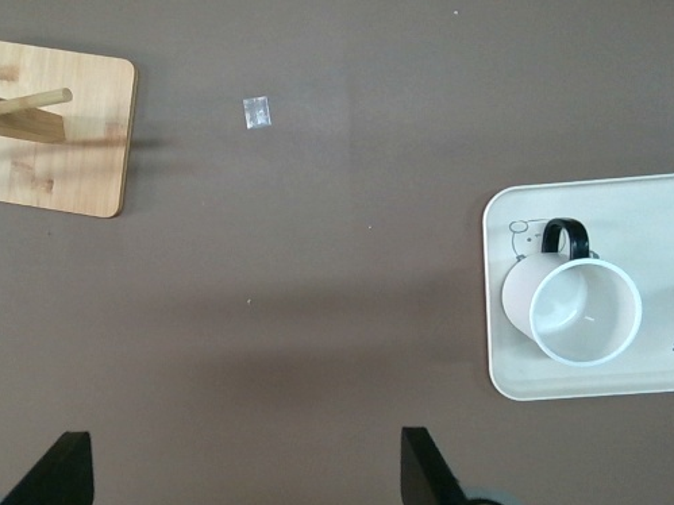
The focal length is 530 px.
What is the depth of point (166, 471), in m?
0.567
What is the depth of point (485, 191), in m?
0.524
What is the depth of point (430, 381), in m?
0.544
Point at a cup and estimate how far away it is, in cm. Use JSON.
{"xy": [577, 304], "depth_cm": 53.0}
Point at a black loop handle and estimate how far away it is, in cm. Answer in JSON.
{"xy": [580, 245], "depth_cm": 45.6}
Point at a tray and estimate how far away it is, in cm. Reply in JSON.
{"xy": [649, 223], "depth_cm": 51.8}
